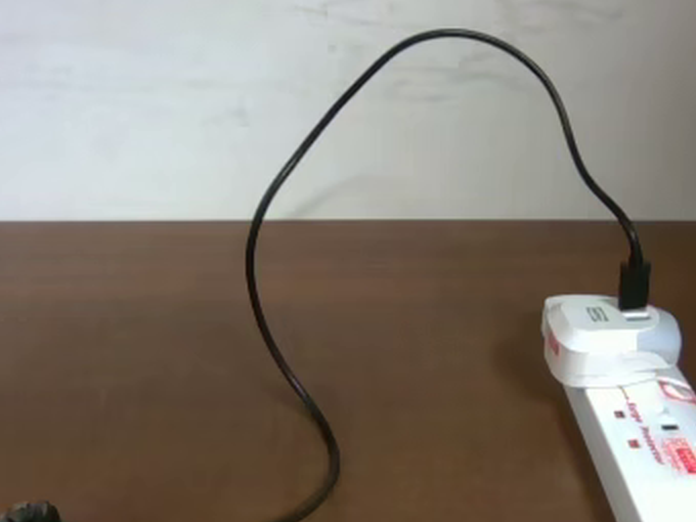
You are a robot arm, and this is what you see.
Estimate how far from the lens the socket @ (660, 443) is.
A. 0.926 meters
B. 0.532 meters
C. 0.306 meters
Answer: C.
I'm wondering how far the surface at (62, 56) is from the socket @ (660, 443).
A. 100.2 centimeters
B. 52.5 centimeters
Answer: B.
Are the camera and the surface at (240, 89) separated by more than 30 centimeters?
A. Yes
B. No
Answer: A.
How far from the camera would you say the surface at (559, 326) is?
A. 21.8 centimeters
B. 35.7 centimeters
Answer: B.
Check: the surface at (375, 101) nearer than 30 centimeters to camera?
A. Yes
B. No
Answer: B.
